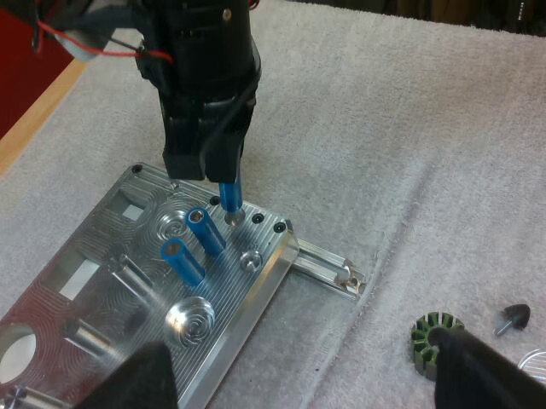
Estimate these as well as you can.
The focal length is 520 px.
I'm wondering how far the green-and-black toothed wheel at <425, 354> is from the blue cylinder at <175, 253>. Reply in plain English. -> The blue cylinder at <175, 253> and the green-and-black toothed wheel at <425, 354> sit about 7.6in from each other.
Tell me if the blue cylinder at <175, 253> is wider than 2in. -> no
